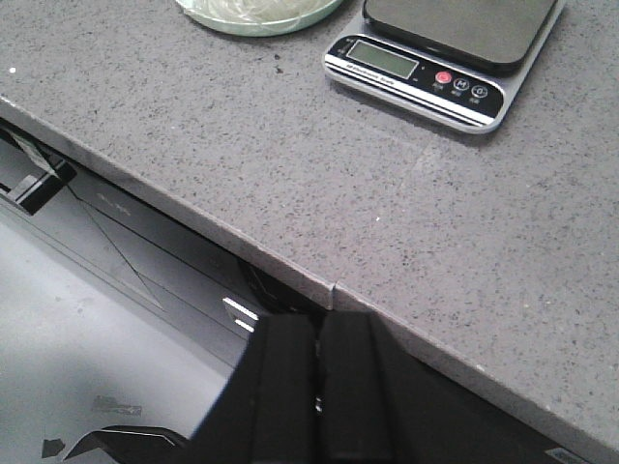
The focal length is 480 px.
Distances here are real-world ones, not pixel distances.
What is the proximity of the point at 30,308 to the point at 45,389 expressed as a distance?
0.217 m

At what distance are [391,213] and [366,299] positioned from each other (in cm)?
6.7

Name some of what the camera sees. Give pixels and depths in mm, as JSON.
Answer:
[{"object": "scale", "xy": [445, 58], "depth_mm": 375}]

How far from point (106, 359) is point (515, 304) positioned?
1078 millimetres

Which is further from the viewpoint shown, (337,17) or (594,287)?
(337,17)

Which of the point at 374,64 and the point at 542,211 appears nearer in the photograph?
the point at 542,211

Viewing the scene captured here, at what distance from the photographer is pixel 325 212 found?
332mm

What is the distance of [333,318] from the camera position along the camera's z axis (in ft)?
0.348

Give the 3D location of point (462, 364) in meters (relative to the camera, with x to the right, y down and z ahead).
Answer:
(0.092, 0.085, 0.281)

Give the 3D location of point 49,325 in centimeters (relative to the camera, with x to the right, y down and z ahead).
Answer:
(-63.7, 26.0, 119.4)

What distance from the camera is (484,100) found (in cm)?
35.4

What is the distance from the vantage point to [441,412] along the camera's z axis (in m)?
0.074

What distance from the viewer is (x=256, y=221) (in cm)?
32.9

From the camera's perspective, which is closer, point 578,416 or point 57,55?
point 578,416

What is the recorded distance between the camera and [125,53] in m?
0.422

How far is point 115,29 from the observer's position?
1.442 ft

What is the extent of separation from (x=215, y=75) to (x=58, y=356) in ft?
3.327

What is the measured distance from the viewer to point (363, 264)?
0.311 meters
